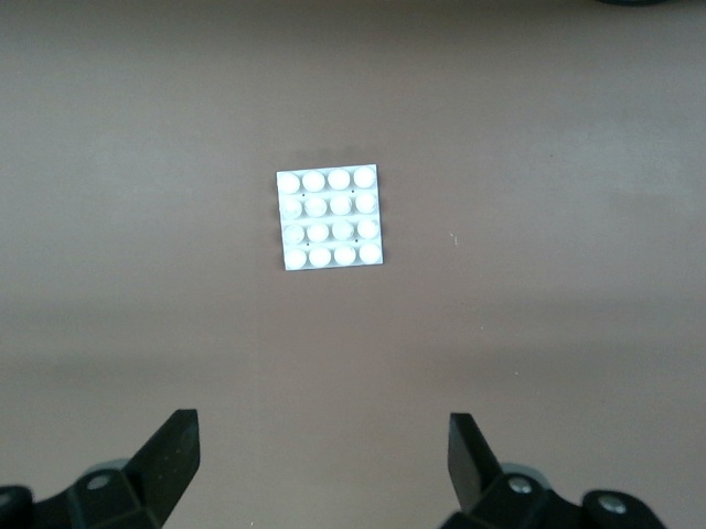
Give the 3D distance separating the point at (x=514, y=407) and the point at (x=148, y=291).
a: 51.4 centimeters
b: 91.9 centimeters
Answer:
a
Give the 3D distance separating the point at (x=674, y=79) and the point at (x=589, y=261).
a: 238.5 centimeters
b: 52.9 centimeters
c: 24.9 centimeters
d: 112.3 centimeters
Answer:
c
Give the 3D distance separating the point at (x=335, y=179) and the point at (x=660, y=284).
a: 44.8 centimeters
b: 71.9 centimeters
c: 28.0 centimeters
Answer:
a
Let me know the depth of the point at (x=589, y=261).
a: 81.2 centimeters
b: 55.6 centimeters
Answer:
b
